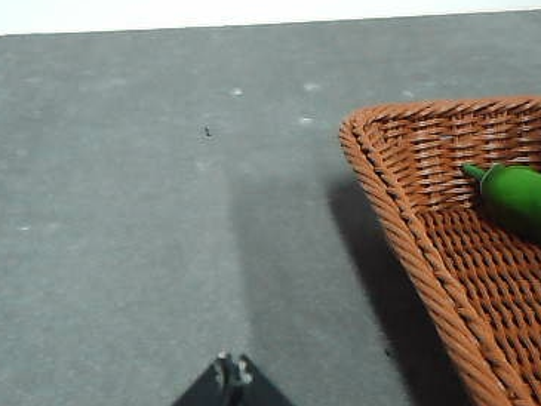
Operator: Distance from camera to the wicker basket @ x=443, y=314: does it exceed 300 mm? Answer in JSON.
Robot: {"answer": false}
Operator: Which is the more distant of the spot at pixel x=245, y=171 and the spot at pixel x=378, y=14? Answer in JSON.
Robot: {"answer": "spot at pixel x=378, y=14"}
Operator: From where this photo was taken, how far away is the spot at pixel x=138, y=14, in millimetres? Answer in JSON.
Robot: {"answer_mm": 733}
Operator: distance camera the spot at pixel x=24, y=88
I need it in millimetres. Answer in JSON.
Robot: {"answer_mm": 592}
